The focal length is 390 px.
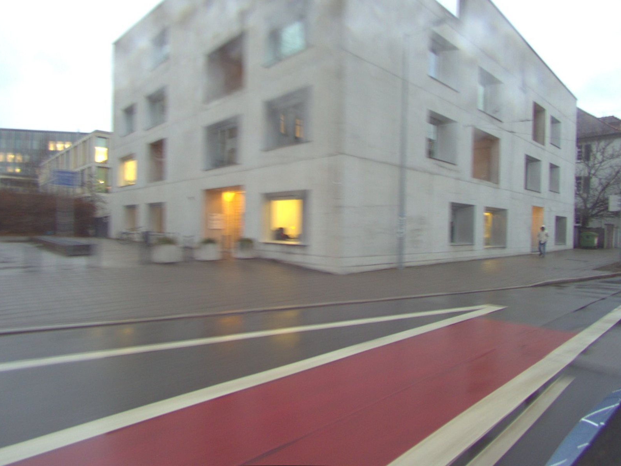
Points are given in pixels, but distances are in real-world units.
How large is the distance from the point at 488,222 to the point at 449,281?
45.6ft

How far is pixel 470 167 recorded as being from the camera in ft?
62.9

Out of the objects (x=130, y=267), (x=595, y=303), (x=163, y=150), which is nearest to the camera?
(x=595, y=303)

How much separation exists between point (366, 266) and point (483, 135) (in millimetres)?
12953

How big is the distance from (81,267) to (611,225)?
41800mm

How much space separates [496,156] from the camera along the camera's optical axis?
2223cm

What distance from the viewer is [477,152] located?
2316cm

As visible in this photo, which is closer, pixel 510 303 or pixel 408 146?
pixel 510 303

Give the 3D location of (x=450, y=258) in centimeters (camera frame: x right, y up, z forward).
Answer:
(630, -113, 1792)

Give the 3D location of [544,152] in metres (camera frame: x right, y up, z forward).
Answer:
(15.81, 5.30, 27.23)

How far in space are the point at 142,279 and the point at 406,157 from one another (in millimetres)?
10420

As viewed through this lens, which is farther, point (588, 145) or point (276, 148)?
point (588, 145)

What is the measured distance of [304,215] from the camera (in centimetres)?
1423

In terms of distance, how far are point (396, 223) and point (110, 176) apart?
24.3 m

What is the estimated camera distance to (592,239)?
112 ft

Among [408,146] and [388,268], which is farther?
[408,146]

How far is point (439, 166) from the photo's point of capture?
1704 cm

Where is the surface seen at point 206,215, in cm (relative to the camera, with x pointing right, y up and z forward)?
(-528, 83, 1921)

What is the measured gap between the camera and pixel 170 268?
11383mm

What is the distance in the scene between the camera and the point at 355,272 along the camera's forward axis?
1307 centimetres

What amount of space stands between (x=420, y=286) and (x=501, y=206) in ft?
45.7

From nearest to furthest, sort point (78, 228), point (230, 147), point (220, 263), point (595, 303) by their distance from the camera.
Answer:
1. point (595, 303)
2. point (220, 263)
3. point (230, 147)
4. point (78, 228)

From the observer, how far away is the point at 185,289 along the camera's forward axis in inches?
350
